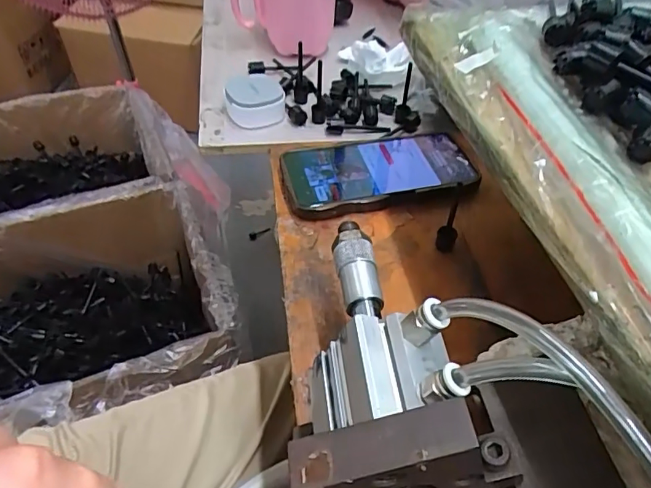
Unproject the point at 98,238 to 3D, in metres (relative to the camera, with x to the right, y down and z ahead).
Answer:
(-0.366, -0.010, 0.835)

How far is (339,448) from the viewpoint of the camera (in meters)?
0.186

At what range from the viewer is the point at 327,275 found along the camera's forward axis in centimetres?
36.3

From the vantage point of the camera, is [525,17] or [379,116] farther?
[379,116]

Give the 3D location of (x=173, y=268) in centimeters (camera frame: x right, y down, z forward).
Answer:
(-26.9, 4.3, 90.6)

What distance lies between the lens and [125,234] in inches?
33.47

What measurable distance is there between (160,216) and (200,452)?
0.483 meters

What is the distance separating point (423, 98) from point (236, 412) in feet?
1.145

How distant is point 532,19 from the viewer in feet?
1.037

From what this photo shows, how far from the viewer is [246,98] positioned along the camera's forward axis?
1.541ft

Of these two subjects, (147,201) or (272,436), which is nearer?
(272,436)

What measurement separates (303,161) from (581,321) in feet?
0.830

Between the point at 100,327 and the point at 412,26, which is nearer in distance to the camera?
the point at 412,26

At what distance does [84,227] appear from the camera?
2.688 feet

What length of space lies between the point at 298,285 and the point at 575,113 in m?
0.209

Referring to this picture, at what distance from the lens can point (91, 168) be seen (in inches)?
39.15

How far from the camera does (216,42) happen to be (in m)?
0.618

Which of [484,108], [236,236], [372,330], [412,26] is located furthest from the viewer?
[236,236]

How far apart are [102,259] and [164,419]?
477mm

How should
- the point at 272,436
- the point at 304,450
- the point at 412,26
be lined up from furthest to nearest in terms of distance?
the point at 272,436
the point at 412,26
the point at 304,450

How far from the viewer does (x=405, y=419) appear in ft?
0.608

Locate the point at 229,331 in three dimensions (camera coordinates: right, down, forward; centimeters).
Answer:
(-11.9, 11.0, 63.3)

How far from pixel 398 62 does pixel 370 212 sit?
0.746ft
